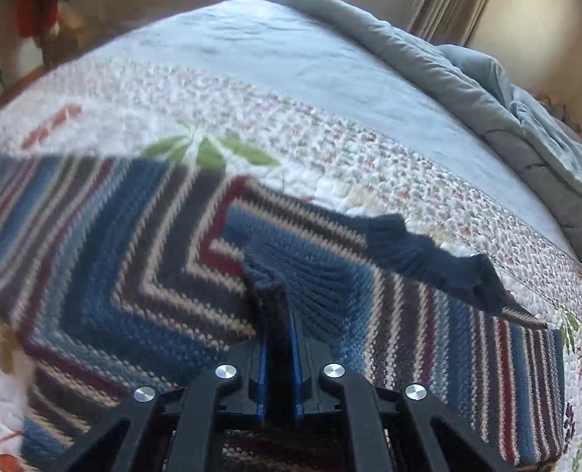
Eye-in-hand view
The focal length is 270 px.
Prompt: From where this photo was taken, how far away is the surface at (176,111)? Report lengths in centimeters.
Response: The camera is 27 cm from the surface at (176,111).

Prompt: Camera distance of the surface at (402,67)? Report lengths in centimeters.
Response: I'd estimate 62 cm.

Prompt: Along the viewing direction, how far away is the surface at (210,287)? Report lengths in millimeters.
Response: 156 mm from the camera.

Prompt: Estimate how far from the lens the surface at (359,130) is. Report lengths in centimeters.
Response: The camera is 36 cm from the surface at (359,130).

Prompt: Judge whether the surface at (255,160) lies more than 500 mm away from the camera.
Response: no

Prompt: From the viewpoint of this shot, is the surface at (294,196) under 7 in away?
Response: no

